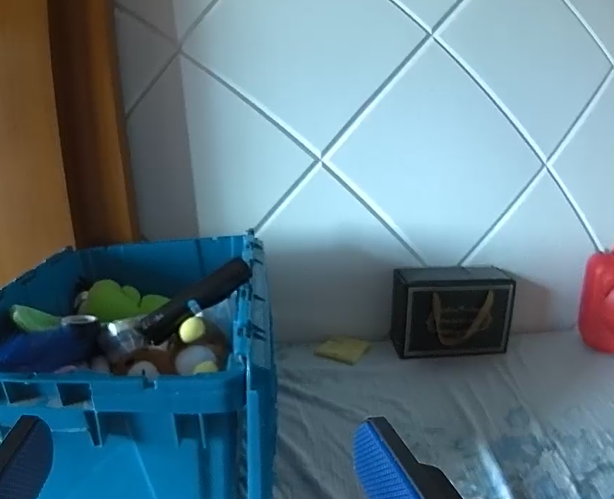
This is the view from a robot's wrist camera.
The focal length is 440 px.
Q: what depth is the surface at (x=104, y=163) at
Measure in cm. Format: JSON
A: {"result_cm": 85.7}
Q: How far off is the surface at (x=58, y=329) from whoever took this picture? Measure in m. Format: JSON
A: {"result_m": 0.430}
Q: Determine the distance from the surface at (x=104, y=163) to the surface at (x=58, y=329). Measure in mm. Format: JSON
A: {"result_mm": 534}
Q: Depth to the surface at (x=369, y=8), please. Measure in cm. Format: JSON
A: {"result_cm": 90.8}
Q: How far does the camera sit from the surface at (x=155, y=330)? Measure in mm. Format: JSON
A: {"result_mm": 488}
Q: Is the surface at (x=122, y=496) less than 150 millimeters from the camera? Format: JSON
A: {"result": false}
